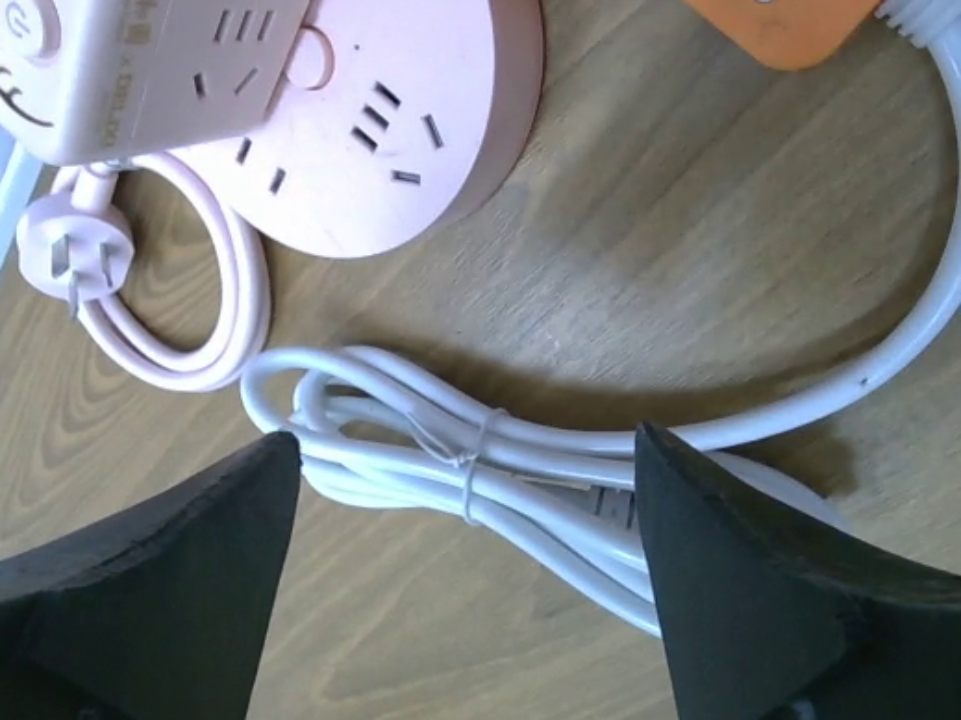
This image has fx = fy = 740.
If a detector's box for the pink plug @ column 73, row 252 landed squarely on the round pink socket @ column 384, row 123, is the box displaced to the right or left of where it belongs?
right
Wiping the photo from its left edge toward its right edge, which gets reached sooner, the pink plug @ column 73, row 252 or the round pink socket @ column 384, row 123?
the pink plug
